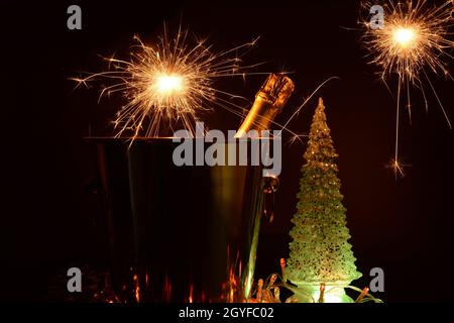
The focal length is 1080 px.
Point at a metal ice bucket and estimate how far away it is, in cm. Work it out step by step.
Pixel: (179, 223)
Endpoints: (92, 140), (249, 288)
Apparent size = √((249 - 92)² + (288 - 140)²) = 216 px
Actual size ≈ 23.2 cm
Distance = focal length × actual size / apparent size = 1080 × 23.2 / 216 = 116.0 cm
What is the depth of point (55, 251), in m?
1.480
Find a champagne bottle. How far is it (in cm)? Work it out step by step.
Pixel: (267, 104)
Endpoints: (240, 137), (287, 77)
Apparent size = √((287 - 240)² + (137 - 77)²) = 76 px
Actual size ≈ 8.9 cm
Distance = focal length × actual size / apparent size = 1080 × 8.9 / 76 = 126.5 cm
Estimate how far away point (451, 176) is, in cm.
147.0
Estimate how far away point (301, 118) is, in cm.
146.3
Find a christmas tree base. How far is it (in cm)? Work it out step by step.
Pixel: (326, 296)
Endpoints: (295, 293), (353, 300)
Apparent size = √((353 - 295)² + (300 - 293)²) = 58 px
Actual size ≈ 6.7 cm
Distance = focal length × actual size / apparent size = 1080 × 6.7 / 58 = 124.8 cm
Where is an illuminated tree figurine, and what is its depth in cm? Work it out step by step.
Pixel: (320, 224)
Endpoints: (320, 99), (322, 301)
Apparent size = √((322 - 320)² + (301 - 99)²) = 202 px
Actual size ≈ 23.1 cm
Distance = focal length × actual size / apparent size = 1080 × 23.1 / 202 = 123.5 cm
